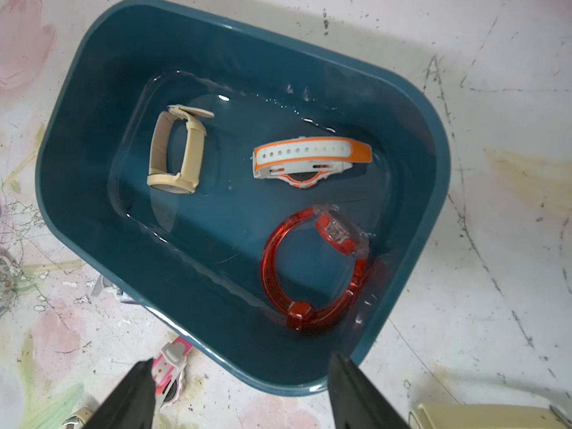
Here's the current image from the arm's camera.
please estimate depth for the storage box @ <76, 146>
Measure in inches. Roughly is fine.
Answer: It's about 8 in away.
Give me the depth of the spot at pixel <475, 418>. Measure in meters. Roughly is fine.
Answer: It's roughly 0.17 m from the lens.
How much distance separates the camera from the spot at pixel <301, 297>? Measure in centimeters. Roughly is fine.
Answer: Looks like 21 cm.
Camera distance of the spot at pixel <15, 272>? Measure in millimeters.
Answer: Around 263 mm.
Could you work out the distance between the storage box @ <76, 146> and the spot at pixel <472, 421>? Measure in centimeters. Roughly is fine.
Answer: Roughly 31 cm in a straight line.
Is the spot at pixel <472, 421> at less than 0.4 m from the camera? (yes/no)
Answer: yes
